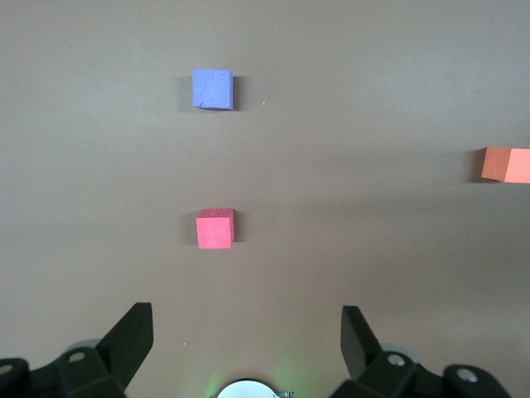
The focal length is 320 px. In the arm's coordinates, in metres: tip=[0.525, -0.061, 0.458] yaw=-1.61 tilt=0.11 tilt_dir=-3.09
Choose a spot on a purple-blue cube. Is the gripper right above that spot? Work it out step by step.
Purple-blue cube: pixel (213, 89)
Going straight down, the gripper lands at: (259, 187)
Gap right in the image ≈ -0.070 m
Gap up in the image ≈ 0.174 m
Image right, in the arm's axes = (cos(yaw), sin(yaw)) = (cos(-1.61), sin(-1.61)) = (-0.039, -0.999)
Image up, in the arm's axes = (-sin(yaw), cos(yaw)) = (0.999, -0.039)
Move = gap right × image right + gap up × image up = -0.070 × (-0.039, -0.999) + 0.174 × (0.999, -0.039) = (0.177, 0.063) m
New position = tip + move = (0.525, -0.061) + (0.177, 0.063) = (0.702, 0.002) m
Length of the move = √(0.177² + 0.063²) = 0.188 m
Lined up (within 0.02 m)? 0.188 ≥ 0.02, so no
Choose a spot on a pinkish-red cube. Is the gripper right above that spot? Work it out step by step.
Pinkish-red cube: pixel (215, 229)
Going straight down, the gripper lands at: (259, 187)
Gap right in the image ≈ -0.080 m
Gap up in the image ≈ -0.064 m
Image right, in the arm's axes = (cos(yaw), sin(yaw)) = (cos(-1.61), sin(-1.61)) = (-0.039, -0.999)
Image up, in the arm's axes = (-sin(yaw), cos(yaw)) = (0.999, -0.039)
Move = gap right × image right + gap up × image up = -0.080 × (-0.039, -0.999) + (-0.064) × (0.999, -0.039) = (-0.061, 0.082) m
New position = tip + move = (0.525, -0.061) + (-0.061, 0.082) = (0.464, 0.021) m
Length of the move = √((-0.061)² + 0.082²) = 0.102 m
Lined up (within 0.02 m)? 0.102 ≥ 0.02, so no
